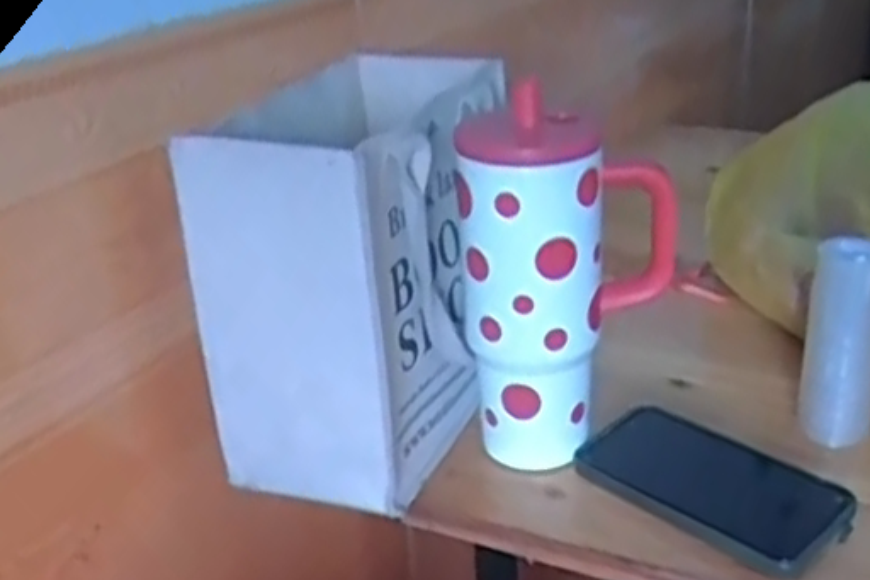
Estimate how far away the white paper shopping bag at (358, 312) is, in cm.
65.7
